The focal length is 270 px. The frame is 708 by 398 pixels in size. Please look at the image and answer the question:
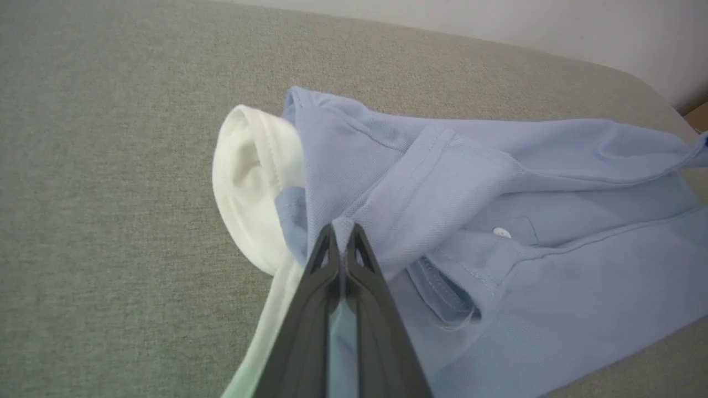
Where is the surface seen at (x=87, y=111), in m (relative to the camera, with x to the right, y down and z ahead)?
(-0.180, -0.055, 0.179)

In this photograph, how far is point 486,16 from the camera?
0.487 meters

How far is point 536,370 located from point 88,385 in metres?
0.233

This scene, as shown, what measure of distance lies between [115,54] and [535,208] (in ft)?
1.169

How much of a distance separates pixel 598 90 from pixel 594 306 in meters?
0.312

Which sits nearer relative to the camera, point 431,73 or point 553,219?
point 553,219

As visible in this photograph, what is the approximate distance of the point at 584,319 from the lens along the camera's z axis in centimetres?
17.3

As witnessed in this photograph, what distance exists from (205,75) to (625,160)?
1.283 ft

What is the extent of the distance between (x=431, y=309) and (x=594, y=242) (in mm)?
150

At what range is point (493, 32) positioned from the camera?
20.39 inches

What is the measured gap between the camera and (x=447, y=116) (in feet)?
0.798

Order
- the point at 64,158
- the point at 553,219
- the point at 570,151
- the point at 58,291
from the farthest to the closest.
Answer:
the point at 570,151 → the point at 553,219 → the point at 64,158 → the point at 58,291

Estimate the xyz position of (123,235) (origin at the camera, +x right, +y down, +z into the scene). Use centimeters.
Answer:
(-12.4, 2.4, 14.5)

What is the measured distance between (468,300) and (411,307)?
0.036m

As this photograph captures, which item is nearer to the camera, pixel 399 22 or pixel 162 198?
pixel 162 198

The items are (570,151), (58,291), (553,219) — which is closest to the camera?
(58,291)

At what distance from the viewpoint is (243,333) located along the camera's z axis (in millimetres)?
138

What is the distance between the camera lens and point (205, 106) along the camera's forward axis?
19.9 cm

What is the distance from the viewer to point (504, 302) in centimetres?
16.4

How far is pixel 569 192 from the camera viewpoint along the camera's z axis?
221 millimetres

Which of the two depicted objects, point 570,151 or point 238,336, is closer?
point 238,336

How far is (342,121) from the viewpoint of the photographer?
0.552 feet

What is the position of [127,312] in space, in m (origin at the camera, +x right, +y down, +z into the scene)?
(-0.111, 0.060, 0.132)
